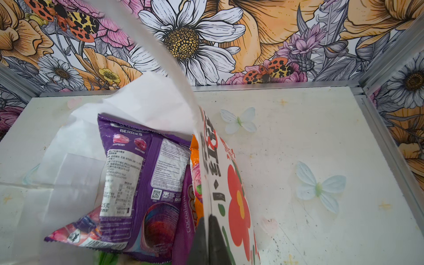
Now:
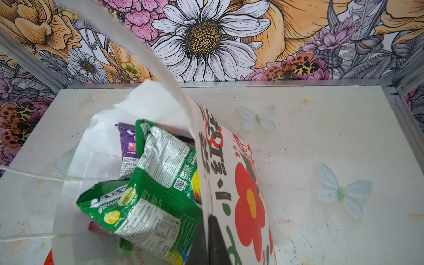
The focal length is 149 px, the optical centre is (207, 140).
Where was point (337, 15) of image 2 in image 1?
[306, 22]
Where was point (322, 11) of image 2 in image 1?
[291, 18]
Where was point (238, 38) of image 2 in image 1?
[216, 43]
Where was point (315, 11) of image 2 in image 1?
[286, 18]
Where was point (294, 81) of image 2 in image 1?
[272, 84]
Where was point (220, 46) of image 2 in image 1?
[199, 51]
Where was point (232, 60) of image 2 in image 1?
[211, 65]
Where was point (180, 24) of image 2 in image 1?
[158, 30]
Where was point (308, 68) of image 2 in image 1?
[284, 71]
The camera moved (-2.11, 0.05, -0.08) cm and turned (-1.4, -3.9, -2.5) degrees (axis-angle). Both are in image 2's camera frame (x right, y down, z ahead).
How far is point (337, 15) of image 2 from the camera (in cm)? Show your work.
Match in image 1: (306, 22)
Lens distortion: small, but non-square pixels can throw off triangulation
Depth ≈ 33.1 cm
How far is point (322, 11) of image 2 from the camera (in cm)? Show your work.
Match in image 1: (291, 18)
Lens distortion: small, but non-square pixels can throw off triangulation
Depth ≈ 32.8 cm
